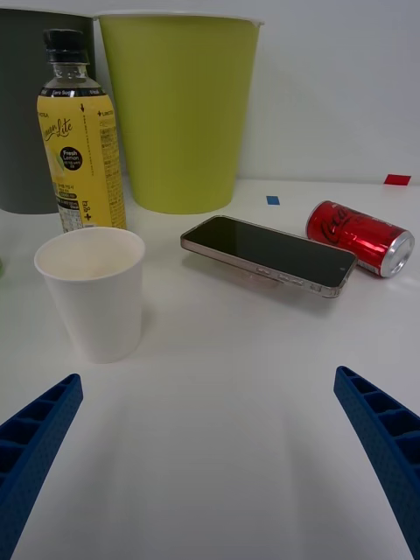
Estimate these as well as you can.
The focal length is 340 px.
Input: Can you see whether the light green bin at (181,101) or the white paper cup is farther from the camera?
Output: the light green bin
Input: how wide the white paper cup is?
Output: approximately 0.061 m
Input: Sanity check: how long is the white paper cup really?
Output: approximately 0.098 m
